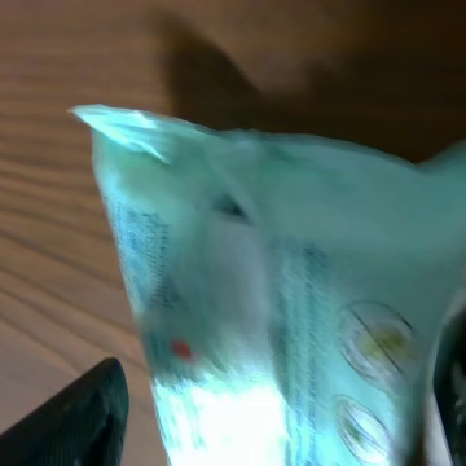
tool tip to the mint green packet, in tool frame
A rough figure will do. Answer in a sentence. In gripper coordinates, the offset from the fingertips to the mint green packet is 1 cm to the right, 4 cm up and 1 cm back.
